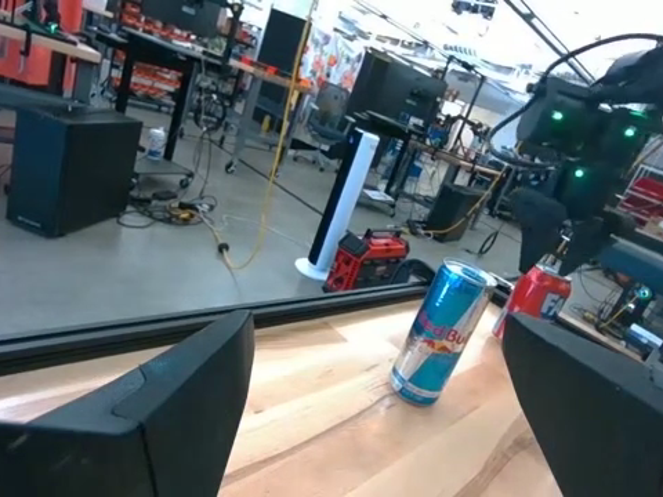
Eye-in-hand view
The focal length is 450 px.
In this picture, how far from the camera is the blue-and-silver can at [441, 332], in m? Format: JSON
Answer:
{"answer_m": 0.39}
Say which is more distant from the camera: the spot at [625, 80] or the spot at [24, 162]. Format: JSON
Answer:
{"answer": "spot at [24, 162]"}
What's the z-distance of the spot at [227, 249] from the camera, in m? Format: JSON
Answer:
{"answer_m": 2.61}
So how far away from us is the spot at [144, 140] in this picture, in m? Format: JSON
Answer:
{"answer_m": 3.22}
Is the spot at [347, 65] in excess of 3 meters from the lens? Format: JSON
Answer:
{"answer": true}
